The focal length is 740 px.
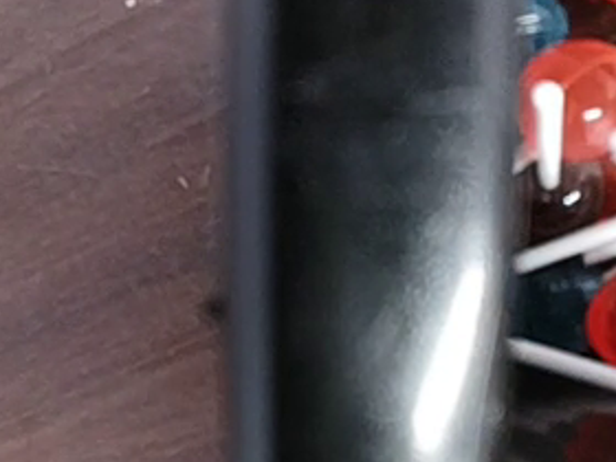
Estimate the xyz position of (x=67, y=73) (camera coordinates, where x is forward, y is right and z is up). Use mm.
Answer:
(204, -69, 47)

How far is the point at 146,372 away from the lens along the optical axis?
0.195 metres

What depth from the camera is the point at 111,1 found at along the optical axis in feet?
0.672

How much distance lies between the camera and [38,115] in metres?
0.205

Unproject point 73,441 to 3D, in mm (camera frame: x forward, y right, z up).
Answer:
(196, -67, -58)

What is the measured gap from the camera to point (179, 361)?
19.4 centimetres

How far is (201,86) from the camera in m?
0.199

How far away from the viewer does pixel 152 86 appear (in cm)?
20.1

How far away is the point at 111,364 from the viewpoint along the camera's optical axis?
0.643ft

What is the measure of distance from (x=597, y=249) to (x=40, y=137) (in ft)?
0.499

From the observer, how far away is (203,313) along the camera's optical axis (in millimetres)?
194

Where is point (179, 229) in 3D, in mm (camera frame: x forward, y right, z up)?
(197, -34, 1)

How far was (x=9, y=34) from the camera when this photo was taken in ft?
0.683
